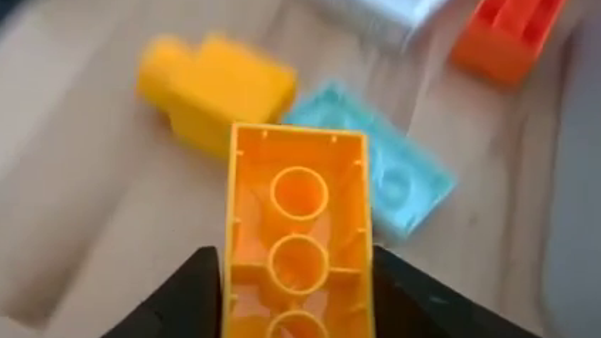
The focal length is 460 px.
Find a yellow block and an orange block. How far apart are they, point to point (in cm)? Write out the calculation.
Yellow block: at (216, 84), depth ≈ 15.7 cm
Orange block: at (497, 48), depth ≈ 18.9 cm
Difference across the image ≈ 11.6 cm
Depth difference = 18.9 - 15.7 = 3.2 cm
Straight-line distance = √(difference across the image² + depth difference²) = √(11.6² + 3.2²) = 12.0 cm
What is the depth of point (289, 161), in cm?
10.9
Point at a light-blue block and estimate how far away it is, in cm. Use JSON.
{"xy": [412, 183], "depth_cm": 16.1}
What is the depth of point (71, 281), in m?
0.152
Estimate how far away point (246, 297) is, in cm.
9.5
